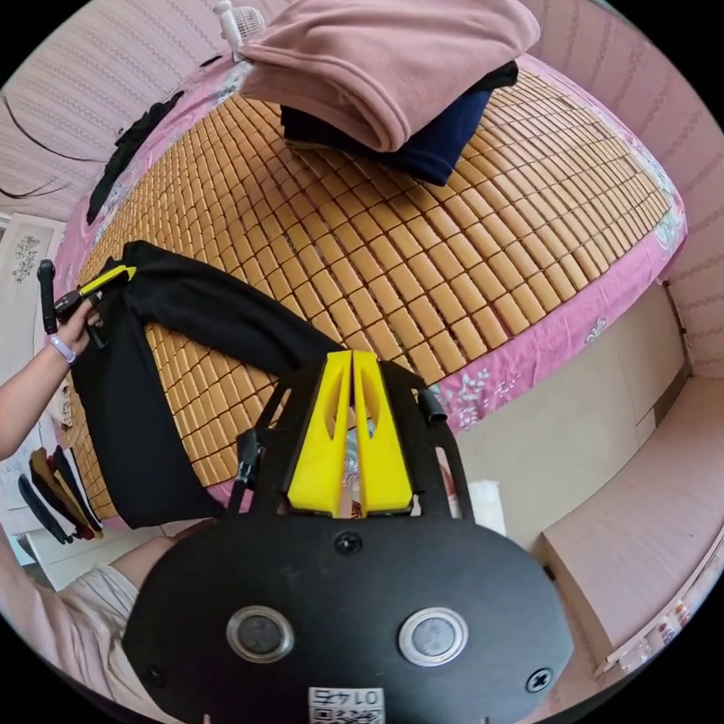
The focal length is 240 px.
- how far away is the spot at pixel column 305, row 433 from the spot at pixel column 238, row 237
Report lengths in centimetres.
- about 34.0 centimetres
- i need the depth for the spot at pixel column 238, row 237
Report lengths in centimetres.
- about 29.6 centimetres
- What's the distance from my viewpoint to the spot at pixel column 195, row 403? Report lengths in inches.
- about 12.2 inches
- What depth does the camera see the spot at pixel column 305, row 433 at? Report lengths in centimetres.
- about 7.6 centimetres
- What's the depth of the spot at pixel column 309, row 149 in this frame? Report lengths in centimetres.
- about 26.8 centimetres
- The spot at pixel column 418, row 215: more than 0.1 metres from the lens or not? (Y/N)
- Y
